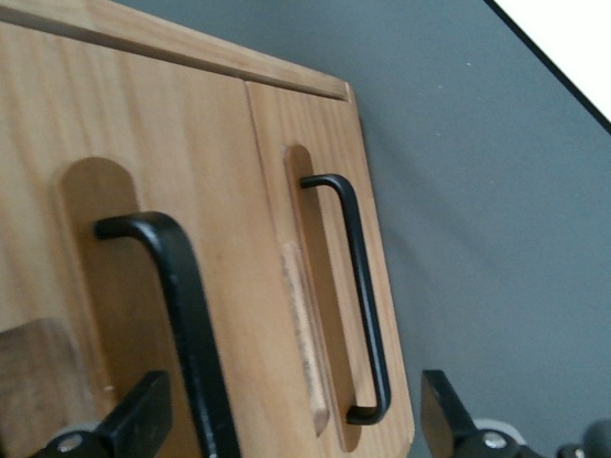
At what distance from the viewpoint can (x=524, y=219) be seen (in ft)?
1.099

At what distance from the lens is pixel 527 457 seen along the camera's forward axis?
0.310 feet

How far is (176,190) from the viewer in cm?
18.6

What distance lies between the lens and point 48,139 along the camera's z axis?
5.50 inches

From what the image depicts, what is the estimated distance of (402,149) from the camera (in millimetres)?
373

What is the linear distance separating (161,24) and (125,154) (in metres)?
0.066

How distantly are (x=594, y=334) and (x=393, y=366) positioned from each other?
0.542 ft

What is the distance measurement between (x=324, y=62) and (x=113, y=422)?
35.3cm

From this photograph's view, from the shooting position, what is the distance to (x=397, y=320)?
0.406 m

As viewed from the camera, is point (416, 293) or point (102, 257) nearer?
point (102, 257)

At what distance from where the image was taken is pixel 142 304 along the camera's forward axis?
6.19 inches

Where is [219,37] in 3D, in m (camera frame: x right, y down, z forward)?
(-0.088, -0.198, 0.441)

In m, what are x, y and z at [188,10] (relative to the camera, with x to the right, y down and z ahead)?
(-0.123, -0.232, 0.454)

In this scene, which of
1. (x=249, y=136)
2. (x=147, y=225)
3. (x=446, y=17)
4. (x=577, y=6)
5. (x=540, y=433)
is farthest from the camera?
(x=540, y=433)

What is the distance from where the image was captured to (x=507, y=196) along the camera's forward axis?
1.108 feet

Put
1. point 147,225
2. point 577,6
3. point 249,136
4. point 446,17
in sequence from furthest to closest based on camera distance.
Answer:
1. point 446,17
2. point 577,6
3. point 249,136
4. point 147,225

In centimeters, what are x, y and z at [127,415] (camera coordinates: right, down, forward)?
(-4.7, 5.0, 11.4)

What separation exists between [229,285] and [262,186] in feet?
0.208

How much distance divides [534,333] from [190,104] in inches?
12.59

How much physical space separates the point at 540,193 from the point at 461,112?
0.294ft

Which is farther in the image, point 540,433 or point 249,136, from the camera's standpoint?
point 540,433

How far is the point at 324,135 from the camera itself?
0.316 metres

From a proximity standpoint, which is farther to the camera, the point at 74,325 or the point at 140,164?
the point at 140,164
